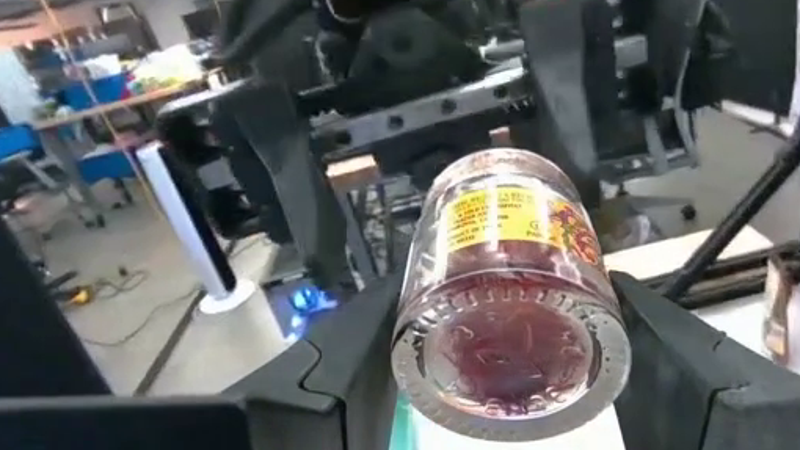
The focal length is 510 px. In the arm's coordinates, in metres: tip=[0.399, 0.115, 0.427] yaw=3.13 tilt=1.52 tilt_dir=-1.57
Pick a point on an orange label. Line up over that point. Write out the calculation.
Orange label: pixel (504, 214)
Where the gripper would land: (497, 301)
Gap right in the image: about 0.006 m
Gap up in the image: about -0.007 m (measured parallel to the ground, though from here the point appears above the landing spot)
Image right, in the arm's axes = (cos(yaw), sin(yaw)) = (cos(3.13), sin(3.13)) = (-1.000, 0.012)
Image up, in the arm's axes = (-sin(yaw), cos(yaw)) = (-0.012, -1.000)
Move = gap right * image right + gap up * image up = 0.006 * (-1.000, 0.012) + (-0.007) * (-0.012, -1.000) = (-0.006, 0.007) m
New position = tip + move = (0.399, 0.115) + (-0.006, 0.007) = (0.393, 0.122) m
Distance to move = sqrt((-0.006)^2 + 0.007^2) = 0.009 m
Lined up already (within 0.02 m)? 0.009 < 0.02, so yes
